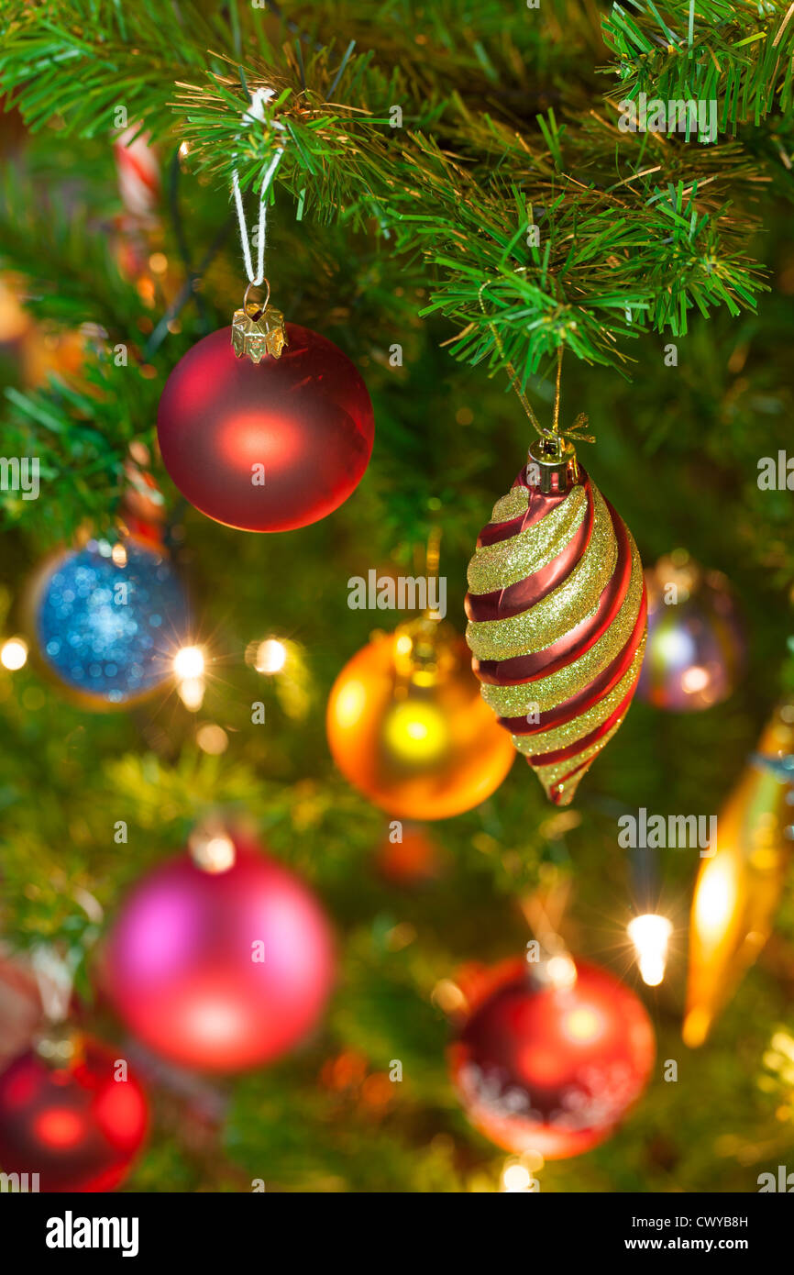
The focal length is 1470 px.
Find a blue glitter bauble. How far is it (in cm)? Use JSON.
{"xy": [111, 621], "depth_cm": 48.6}
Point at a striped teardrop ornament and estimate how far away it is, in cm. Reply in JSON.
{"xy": [556, 617], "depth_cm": 37.0}
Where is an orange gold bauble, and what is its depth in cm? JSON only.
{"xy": [417, 726], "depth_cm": 46.3}
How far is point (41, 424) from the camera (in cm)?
46.0
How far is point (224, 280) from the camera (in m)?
0.479
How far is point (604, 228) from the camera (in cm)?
35.5
